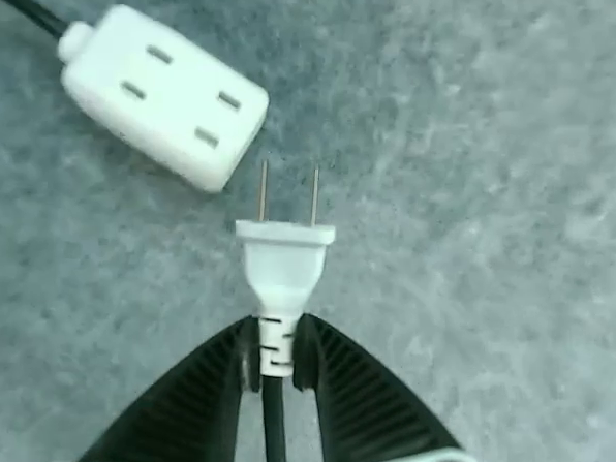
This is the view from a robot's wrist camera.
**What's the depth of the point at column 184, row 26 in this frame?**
14.0 cm

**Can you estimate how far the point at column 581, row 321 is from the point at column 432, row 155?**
8.3 cm

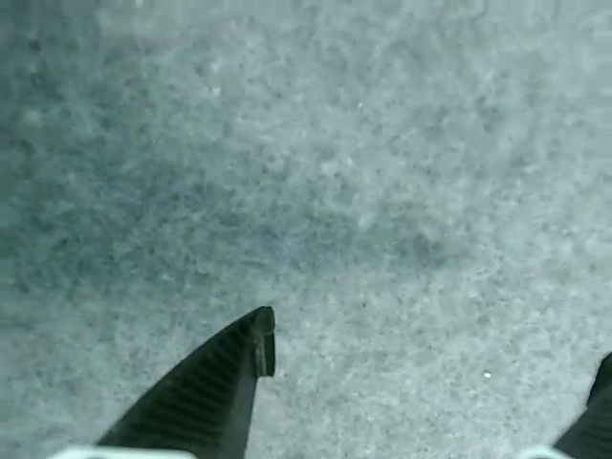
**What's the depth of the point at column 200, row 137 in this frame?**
13.5 cm

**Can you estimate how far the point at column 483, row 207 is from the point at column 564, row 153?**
3.1 cm

